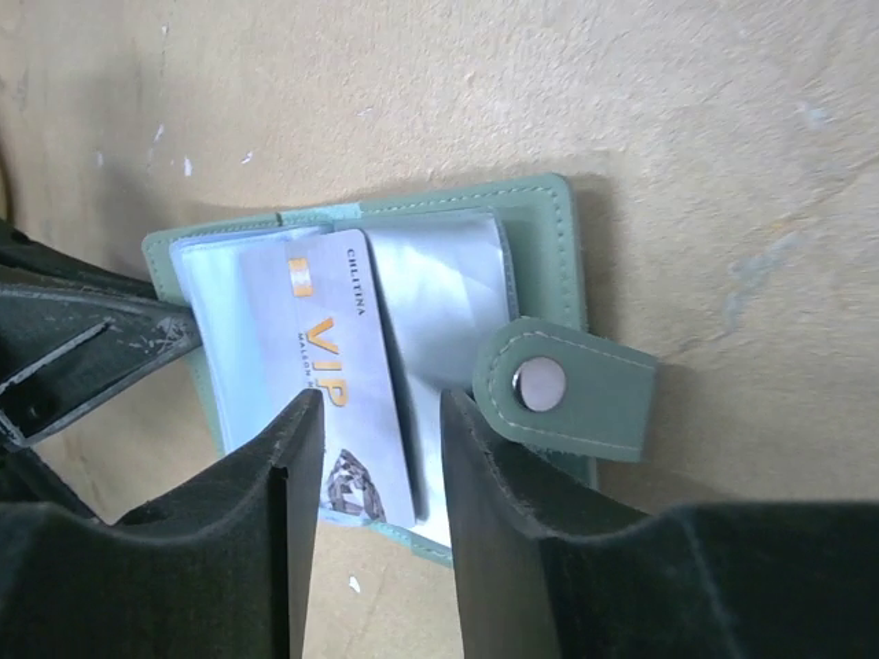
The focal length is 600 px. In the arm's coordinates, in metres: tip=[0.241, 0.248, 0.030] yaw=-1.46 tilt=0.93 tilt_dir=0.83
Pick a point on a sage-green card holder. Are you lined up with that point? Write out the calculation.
Sage-green card holder: pixel (532, 202)
Where the gripper would land if lowered vertically: (409, 389)
Offset right in the image ~ 0.032 m
Offset up in the image ~ 0.049 m
Image right, in the arm's axes = (cos(yaw), sin(yaw)) = (cos(-1.46), sin(-1.46)) = (0.111, -0.994)
Image up, in the arm's axes = (-sin(yaw), cos(yaw)) = (0.994, 0.111)
Move = offset right * image right + offset up * image up = 0.032 * (0.111, -0.994) + 0.049 * (0.994, 0.111) = (0.052, -0.026) m
New position = tip + move = (0.241, 0.248) + (0.052, -0.026) = (0.293, 0.222) m
Length of the move = sqrt(0.052**2 + (-0.026)**2) = 0.058 m
Lined up (within 0.02 m)? 0.058 >= 0.02, so no
